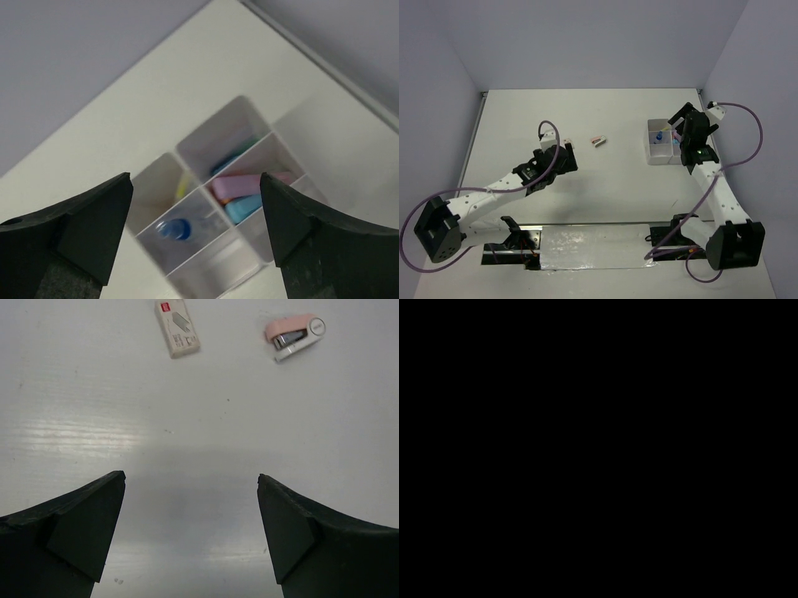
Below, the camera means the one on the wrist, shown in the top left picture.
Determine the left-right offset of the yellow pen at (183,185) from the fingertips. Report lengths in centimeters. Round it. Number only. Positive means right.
-2
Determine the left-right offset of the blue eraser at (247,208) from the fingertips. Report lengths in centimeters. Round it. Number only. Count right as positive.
5
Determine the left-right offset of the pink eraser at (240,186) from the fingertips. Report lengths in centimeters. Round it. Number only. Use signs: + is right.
4
